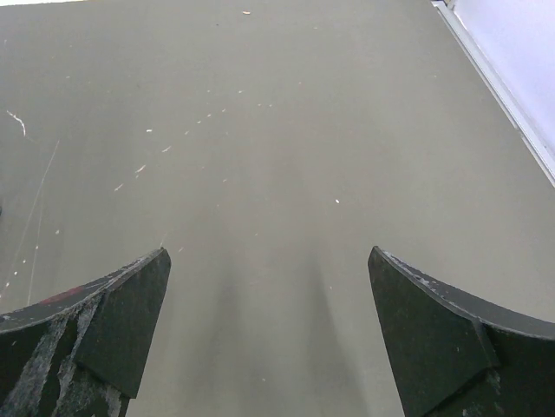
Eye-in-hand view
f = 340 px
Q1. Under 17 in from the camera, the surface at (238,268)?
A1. yes

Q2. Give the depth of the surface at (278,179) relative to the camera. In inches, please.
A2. 10.6 in

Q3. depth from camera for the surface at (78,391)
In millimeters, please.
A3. 81 mm

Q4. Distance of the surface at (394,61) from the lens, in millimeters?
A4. 348 mm

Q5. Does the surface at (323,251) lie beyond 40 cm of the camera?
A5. no

